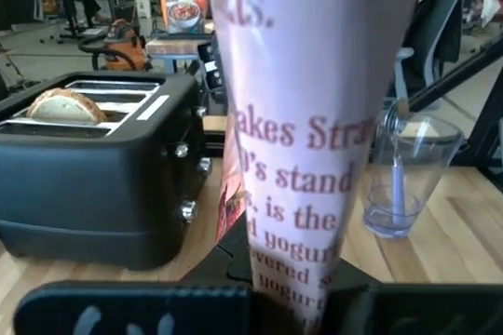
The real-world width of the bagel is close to 4 centimetres.
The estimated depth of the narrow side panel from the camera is 6 centimetres.
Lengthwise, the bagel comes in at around 8 centimetres.
